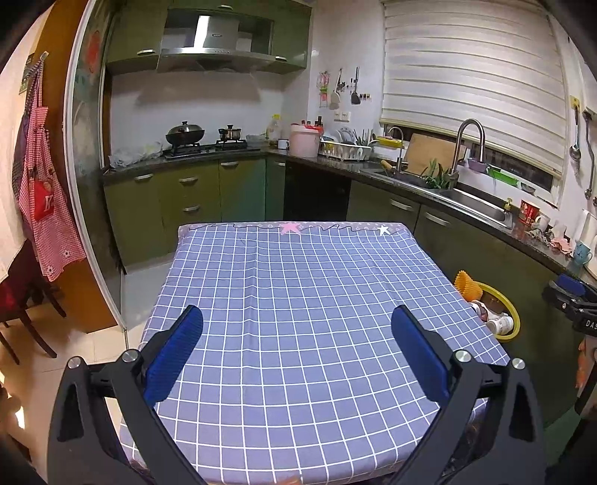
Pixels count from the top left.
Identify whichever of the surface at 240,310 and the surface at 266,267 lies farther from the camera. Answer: The surface at 266,267
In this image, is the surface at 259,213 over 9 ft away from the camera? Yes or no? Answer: No
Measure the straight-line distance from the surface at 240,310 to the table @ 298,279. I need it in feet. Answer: 0.4 ft
